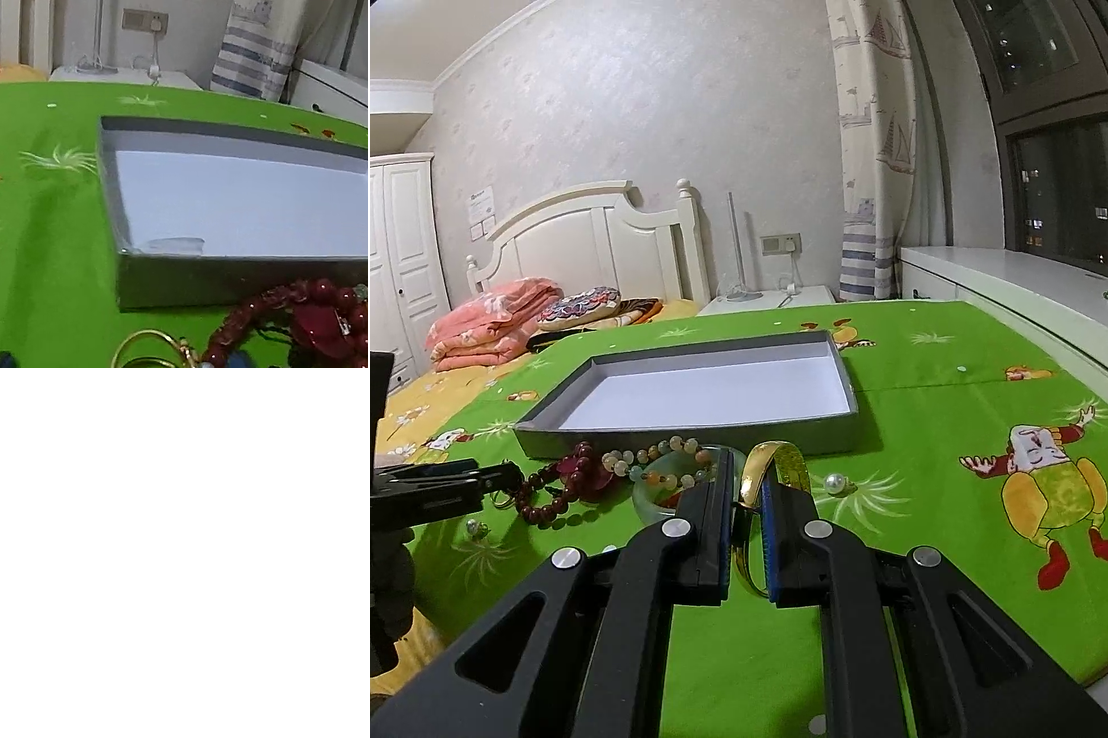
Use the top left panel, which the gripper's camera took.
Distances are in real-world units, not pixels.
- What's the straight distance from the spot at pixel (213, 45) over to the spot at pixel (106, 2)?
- approx. 0.459 m
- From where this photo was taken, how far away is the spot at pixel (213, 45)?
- approx. 1.458 m
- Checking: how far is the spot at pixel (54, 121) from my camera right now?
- approx. 0.349 m
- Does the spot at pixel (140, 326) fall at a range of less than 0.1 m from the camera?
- no
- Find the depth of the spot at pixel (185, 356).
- approx. 0.139 m
